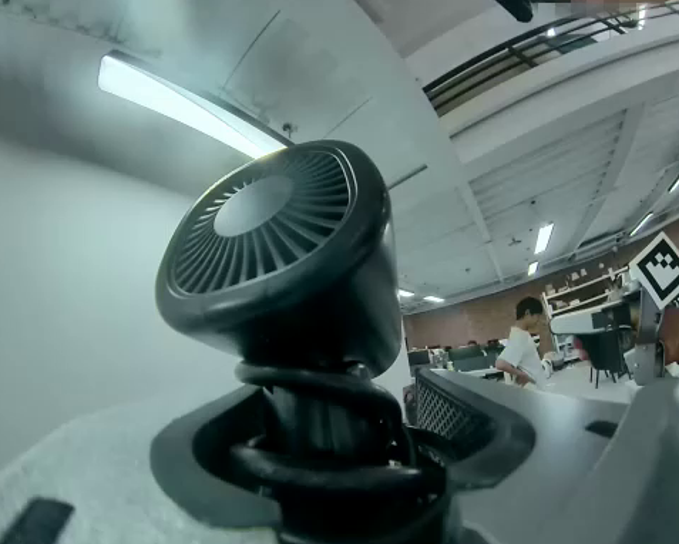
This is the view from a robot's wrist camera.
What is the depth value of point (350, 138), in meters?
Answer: 1.428
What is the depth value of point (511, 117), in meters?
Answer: 1.131
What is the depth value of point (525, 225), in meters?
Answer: 2.780
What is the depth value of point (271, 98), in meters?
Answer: 1.068
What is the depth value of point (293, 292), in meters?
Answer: 0.065
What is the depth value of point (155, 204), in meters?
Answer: 1.038
